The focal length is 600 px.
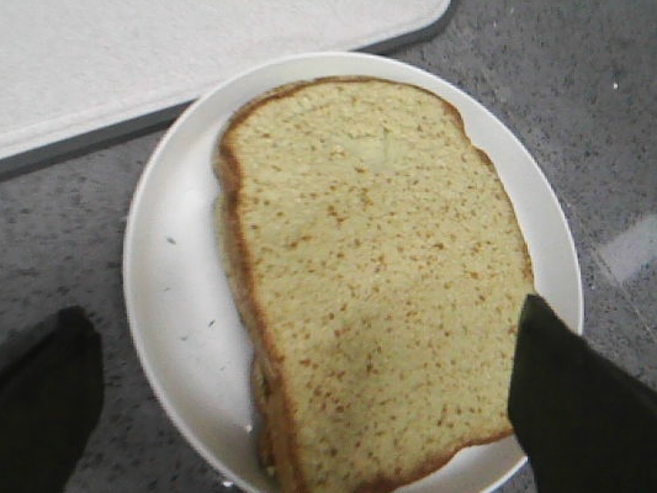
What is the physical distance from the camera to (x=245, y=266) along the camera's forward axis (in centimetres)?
20.0

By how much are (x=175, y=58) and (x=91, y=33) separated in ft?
0.110

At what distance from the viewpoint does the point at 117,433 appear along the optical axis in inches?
8.16

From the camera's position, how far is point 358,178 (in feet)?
0.734

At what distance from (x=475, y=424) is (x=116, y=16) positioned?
0.212 m

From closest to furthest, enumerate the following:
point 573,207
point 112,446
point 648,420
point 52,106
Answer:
point 648,420, point 112,446, point 52,106, point 573,207

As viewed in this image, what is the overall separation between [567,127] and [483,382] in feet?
0.517

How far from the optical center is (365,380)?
20.1 cm

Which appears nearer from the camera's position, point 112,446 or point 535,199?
point 112,446

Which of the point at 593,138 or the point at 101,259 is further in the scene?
the point at 593,138

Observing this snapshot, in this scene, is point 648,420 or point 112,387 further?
point 112,387

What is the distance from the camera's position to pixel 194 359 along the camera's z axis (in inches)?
8.34

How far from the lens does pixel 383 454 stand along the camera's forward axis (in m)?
0.198

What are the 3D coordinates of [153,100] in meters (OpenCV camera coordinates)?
(-0.070, -0.059, 0.241)

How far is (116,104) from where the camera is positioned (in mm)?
236

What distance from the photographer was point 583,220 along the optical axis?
0.297 meters

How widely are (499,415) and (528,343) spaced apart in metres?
0.132

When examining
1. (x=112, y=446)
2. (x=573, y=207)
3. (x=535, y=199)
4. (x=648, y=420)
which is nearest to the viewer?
(x=648, y=420)

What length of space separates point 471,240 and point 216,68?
0.128 metres

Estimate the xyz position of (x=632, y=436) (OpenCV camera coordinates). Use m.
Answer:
(0.037, 0.023, 0.076)

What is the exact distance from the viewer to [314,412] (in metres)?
0.192

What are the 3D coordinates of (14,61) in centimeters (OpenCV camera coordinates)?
(-12.0, -7.1, 22.9)

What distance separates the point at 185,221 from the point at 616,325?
201 millimetres
